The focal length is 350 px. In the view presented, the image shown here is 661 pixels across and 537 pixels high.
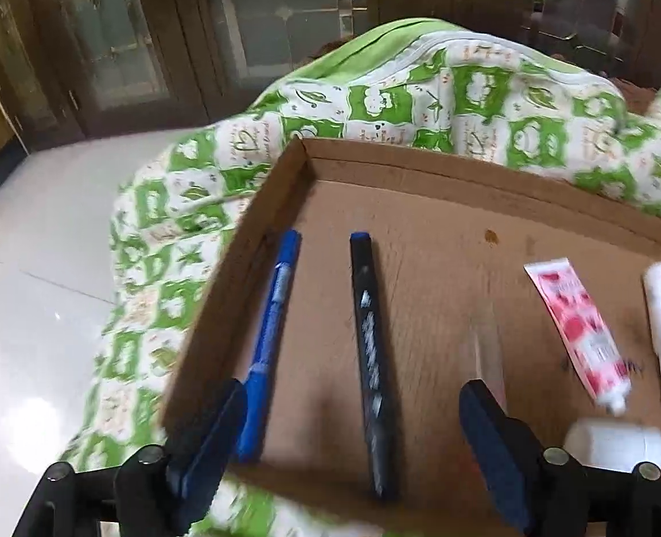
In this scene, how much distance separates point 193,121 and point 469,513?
4.947ft

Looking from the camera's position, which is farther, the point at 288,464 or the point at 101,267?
the point at 101,267

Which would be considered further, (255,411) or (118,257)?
(118,257)

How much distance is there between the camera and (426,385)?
16.9cm

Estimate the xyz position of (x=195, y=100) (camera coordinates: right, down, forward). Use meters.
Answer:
(-0.532, -0.661, 1.196)

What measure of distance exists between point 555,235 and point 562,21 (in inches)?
36.36

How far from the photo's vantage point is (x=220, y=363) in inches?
7.00

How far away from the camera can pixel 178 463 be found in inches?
2.64

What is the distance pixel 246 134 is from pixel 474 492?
266 millimetres

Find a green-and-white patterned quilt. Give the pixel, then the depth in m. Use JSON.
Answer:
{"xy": [473, 83], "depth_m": 0.202}

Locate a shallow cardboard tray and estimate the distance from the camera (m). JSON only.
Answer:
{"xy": [473, 180], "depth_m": 0.217}

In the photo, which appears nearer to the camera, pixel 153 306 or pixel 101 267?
pixel 153 306

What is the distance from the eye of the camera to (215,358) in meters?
0.173

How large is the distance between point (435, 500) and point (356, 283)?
0.121 meters

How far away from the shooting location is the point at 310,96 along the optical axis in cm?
24.0

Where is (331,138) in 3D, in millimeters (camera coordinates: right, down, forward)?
(0, -88, 227)

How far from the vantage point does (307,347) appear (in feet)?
0.616

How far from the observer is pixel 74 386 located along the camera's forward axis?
0.677m

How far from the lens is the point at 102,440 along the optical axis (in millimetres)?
168
